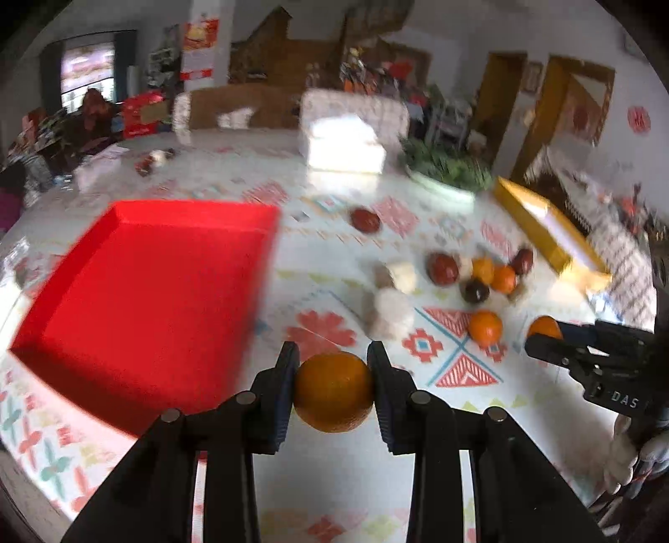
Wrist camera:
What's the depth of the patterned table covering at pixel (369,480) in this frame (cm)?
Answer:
about 12.1 cm
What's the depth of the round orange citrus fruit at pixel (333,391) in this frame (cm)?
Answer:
about 9.2 cm
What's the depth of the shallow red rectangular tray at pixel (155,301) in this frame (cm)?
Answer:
about 18.3 cm
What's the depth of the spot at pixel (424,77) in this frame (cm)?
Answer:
about 326.8 cm
